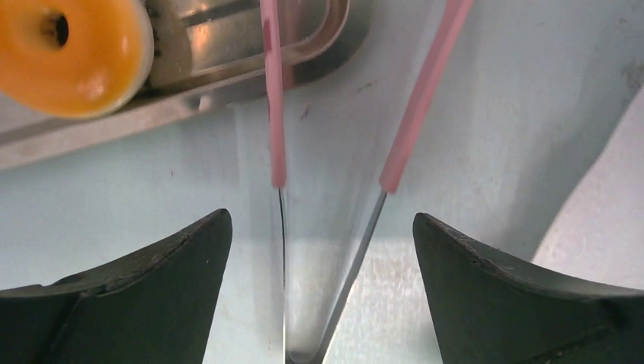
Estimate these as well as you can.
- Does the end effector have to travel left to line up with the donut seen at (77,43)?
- yes
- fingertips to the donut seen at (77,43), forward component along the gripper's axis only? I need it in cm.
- 4.0 cm more.
